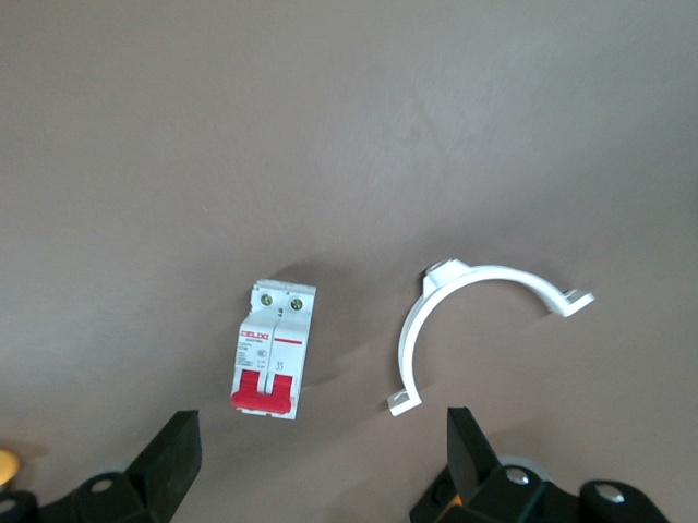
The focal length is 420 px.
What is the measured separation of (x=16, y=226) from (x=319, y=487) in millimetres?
277

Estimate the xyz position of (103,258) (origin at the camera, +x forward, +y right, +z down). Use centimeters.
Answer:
(28.5, -16.9, -0.3)

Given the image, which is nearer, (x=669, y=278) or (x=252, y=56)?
(x=252, y=56)

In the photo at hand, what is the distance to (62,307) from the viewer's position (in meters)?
0.287

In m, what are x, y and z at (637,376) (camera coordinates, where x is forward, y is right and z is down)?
(0.305, 0.209, 0.083)

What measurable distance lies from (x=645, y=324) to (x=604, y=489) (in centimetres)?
25.5

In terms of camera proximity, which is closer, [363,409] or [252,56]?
[252,56]

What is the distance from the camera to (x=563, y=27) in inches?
10.85

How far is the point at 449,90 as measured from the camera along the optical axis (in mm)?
279

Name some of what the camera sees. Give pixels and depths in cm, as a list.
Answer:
- circuit breaker (271,349): 23.0 cm
- smaller white clamp (438,286): 27.9 cm

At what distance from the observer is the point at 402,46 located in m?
0.274

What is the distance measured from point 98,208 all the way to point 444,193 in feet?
0.763

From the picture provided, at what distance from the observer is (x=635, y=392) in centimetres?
30.6

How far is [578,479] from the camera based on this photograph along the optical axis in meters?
0.313

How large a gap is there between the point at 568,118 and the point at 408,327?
17.8cm

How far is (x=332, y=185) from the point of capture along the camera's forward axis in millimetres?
284

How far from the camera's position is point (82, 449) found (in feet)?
0.980
